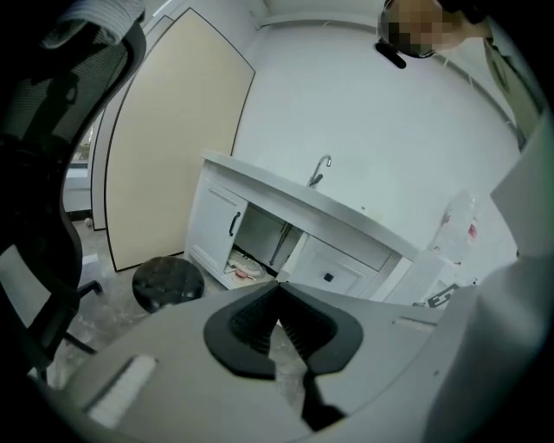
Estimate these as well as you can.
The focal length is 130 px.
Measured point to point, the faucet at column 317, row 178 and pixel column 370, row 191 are 368 millimetres apart.
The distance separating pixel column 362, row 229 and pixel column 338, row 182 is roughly 542 millimetres.
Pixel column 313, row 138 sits 819 millimetres from the camera.
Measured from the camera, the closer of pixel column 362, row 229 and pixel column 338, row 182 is pixel column 362, row 229.
